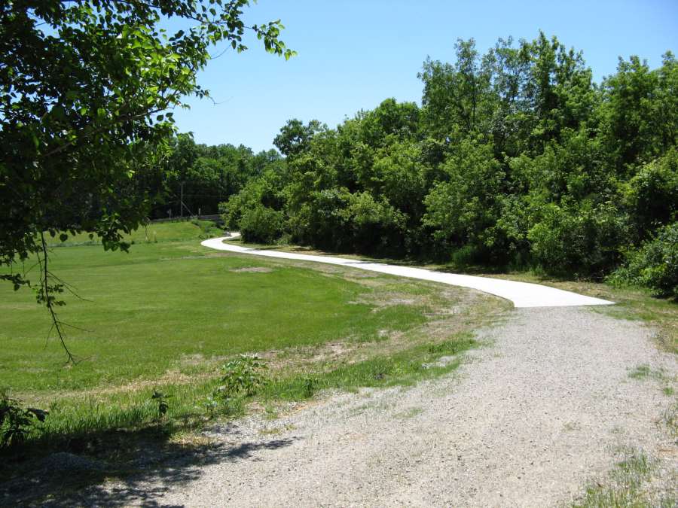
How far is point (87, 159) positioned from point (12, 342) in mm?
10557

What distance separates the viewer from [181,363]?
440 inches

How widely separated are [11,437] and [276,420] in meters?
3.09

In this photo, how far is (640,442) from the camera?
5.15 metres

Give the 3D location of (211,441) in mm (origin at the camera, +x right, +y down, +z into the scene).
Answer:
(-1511, 2220, 6047)

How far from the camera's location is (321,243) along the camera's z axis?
5103 cm

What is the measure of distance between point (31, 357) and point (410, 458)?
10381mm

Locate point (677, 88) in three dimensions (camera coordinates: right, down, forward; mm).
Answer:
(15230, -7454, 22984)

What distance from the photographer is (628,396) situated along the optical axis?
6.74 m

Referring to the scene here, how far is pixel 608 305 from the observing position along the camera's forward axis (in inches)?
591

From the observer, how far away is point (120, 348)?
12594 millimetres

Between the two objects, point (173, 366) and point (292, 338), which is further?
point (292, 338)

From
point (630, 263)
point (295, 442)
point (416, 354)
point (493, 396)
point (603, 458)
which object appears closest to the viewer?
point (603, 458)

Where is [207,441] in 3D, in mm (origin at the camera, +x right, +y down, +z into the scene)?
(-1560, 2225, 6062)

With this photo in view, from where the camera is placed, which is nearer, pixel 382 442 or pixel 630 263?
pixel 382 442

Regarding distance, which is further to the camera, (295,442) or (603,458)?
(295,442)

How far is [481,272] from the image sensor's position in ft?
89.0

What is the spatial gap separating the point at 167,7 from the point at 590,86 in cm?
3219

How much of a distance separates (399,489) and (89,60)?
5.40 m

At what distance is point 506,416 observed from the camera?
6.05 m

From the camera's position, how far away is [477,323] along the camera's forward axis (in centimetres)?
1373

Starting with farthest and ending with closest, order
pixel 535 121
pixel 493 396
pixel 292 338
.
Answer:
1. pixel 535 121
2. pixel 292 338
3. pixel 493 396

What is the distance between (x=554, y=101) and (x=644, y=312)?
20189 millimetres
